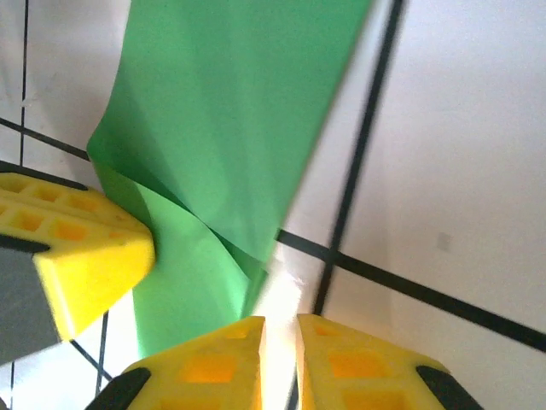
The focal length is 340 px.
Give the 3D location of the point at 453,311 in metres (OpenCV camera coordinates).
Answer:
(0.041, 0.023, 0.076)

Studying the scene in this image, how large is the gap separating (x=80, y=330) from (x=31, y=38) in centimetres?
16.2

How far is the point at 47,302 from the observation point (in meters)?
0.10

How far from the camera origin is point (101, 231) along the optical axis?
11.5 cm

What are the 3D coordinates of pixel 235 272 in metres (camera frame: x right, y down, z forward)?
(-0.012, 0.021, 0.110)

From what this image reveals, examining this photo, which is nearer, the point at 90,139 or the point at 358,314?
the point at 358,314

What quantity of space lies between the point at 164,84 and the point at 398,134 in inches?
3.42

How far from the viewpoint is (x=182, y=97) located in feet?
0.39

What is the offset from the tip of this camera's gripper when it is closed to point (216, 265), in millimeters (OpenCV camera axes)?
(-21, -15, 21)

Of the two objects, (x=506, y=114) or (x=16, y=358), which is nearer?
(x=506, y=114)

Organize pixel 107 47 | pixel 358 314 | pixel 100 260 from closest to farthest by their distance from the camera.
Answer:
1. pixel 358 314
2. pixel 100 260
3. pixel 107 47

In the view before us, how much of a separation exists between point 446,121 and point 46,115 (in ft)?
0.62

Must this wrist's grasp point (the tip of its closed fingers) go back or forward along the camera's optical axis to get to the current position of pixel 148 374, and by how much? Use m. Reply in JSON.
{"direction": "back", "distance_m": 0.030}

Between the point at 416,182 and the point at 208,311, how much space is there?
0.265 feet

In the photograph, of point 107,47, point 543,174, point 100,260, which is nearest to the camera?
point 543,174

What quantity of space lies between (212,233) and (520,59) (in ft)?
0.30

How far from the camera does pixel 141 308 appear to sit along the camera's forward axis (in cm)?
14.0

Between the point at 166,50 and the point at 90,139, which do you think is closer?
the point at 166,50

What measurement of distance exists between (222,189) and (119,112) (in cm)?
6.5

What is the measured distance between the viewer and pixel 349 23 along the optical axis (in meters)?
0.08

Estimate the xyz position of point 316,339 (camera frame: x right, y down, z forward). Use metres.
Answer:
(0.010, 0.029, 0.074)

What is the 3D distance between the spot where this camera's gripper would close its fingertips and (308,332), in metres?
0.02

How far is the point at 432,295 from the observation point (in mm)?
78

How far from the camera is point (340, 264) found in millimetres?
90

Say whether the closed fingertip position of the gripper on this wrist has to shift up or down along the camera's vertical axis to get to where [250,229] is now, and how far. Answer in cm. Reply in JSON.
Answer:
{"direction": "up", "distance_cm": 2.8}

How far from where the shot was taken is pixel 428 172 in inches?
3.01

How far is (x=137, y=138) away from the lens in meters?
0.13
